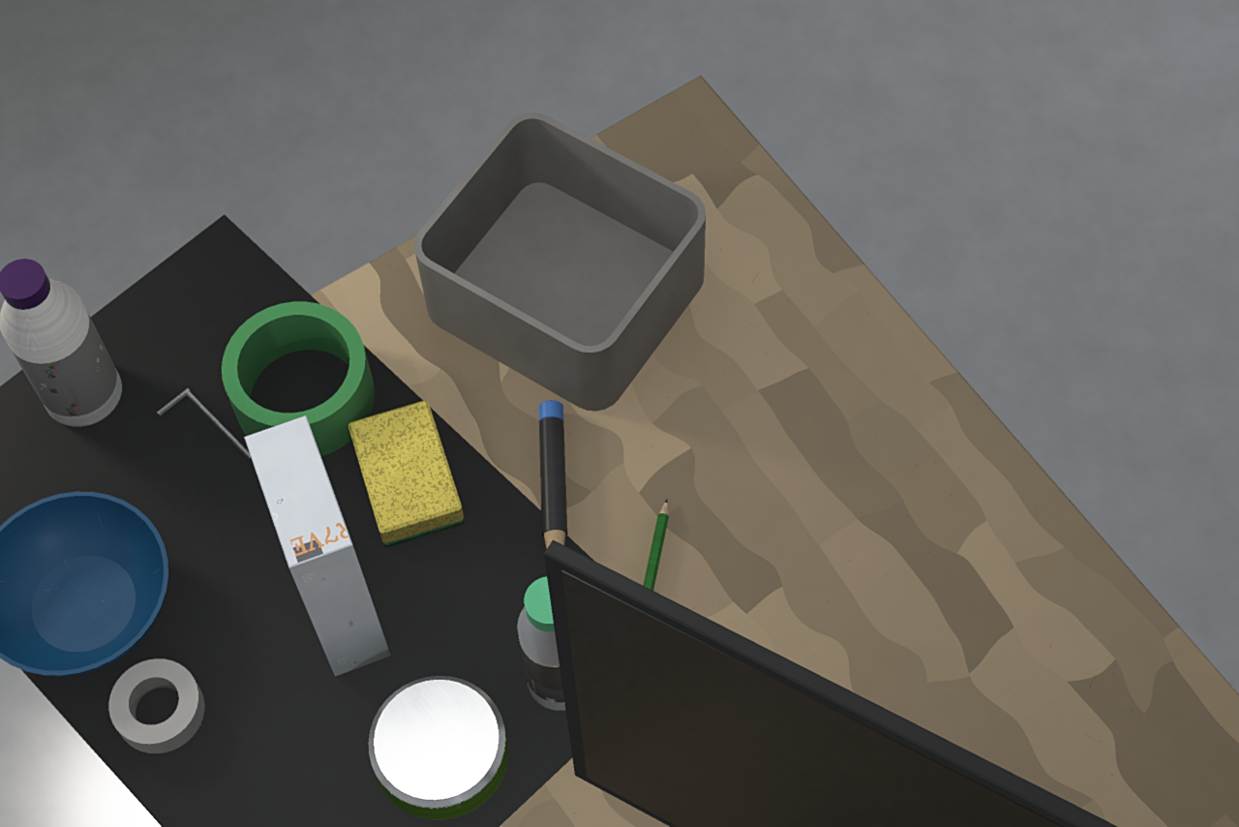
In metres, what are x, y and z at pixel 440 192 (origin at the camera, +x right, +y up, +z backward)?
(-0.198, 0.246, -2.234)

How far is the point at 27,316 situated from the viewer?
1.28 m

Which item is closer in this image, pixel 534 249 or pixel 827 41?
pixel 534 249

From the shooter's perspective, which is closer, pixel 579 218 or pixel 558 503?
pixel 558 503

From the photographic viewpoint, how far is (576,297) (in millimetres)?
1427

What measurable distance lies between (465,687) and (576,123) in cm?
113.2

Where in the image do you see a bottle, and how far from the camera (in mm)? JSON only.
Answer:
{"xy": [57, 345], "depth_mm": 1300}

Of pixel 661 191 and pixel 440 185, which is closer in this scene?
pixel 661 191

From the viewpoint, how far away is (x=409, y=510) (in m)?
1.33

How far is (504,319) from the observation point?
1.34 m

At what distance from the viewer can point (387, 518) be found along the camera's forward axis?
4.341ft

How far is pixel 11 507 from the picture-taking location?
53.65 inches

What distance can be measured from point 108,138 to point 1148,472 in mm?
1200

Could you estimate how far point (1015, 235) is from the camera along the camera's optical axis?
2190mm

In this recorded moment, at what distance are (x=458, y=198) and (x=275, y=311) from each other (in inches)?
5.79

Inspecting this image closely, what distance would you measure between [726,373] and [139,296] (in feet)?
1.39

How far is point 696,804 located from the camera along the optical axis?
109.6 centimetres

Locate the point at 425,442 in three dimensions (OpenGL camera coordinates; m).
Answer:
(-0.130, -0.019, -1.349)
